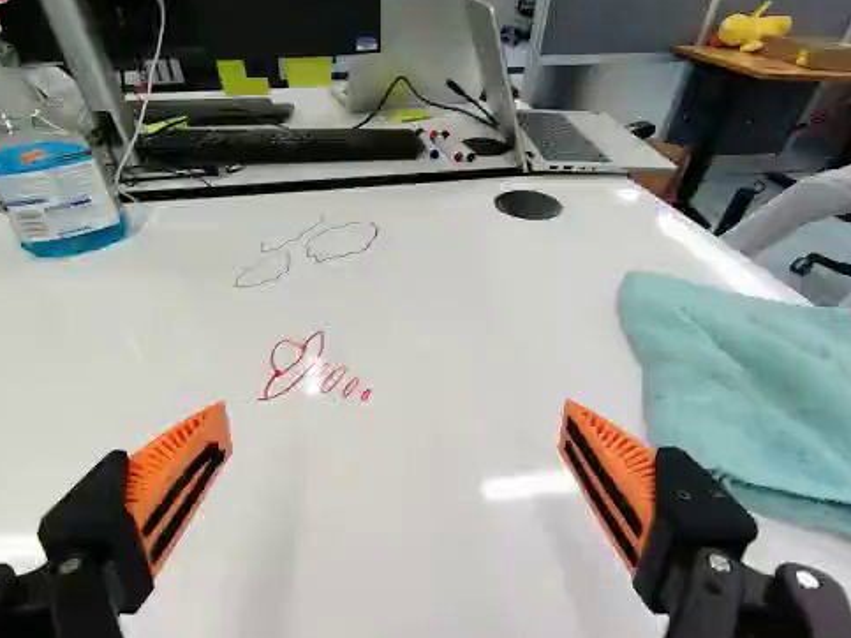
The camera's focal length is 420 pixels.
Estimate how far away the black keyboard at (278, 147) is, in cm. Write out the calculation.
True span: about 44.2 cm
Edge pixels: (138, 147), (423, 147)
Span in pixels = 423 - 138 = 285 px
Depth = focal length * true span / span in pixels = 420 * 44.2 / 285 = 65.1 cm
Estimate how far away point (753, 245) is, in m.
1.502
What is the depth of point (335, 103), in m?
0.973
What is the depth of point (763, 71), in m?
1.664
